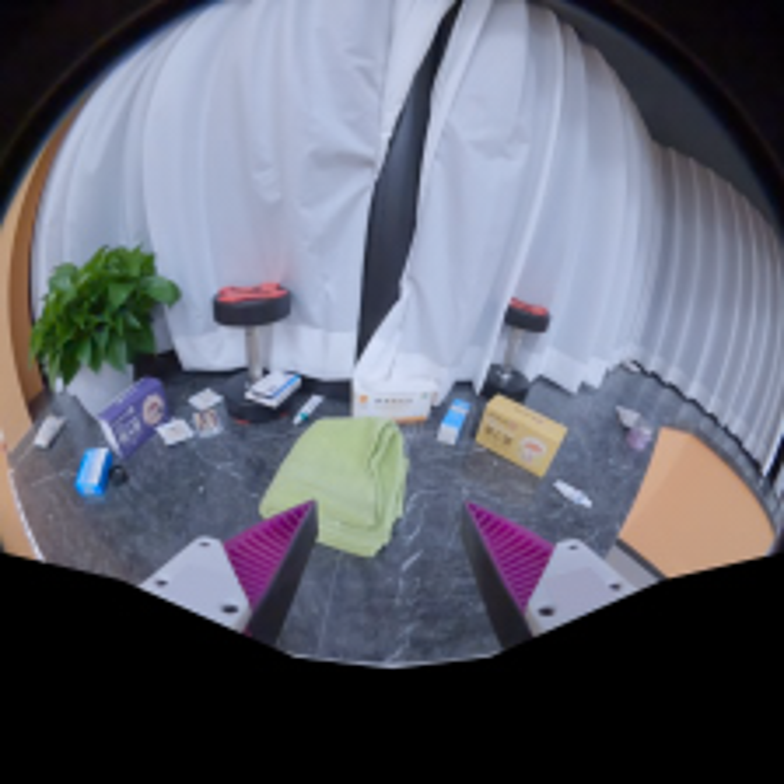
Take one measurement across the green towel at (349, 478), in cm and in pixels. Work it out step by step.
Physical span ≈ 18.4 cm
Opposite edges: (291, 453), (400, 501)
Span in the image = √((400 - 291)² + (501 - 453)²) = 119 px
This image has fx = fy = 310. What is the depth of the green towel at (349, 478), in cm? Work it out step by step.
Distance = focal length × physical span / span in the image = 310 × 18.4 / 119 = 47.9 cm
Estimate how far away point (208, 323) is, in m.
0.600
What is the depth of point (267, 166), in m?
0.384
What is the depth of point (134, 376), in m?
0.571
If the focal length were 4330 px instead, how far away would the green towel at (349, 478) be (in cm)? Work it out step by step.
Distance = focal length × physical span / span in the image = 4330 × 18.4 / 119 = 669.5 cm
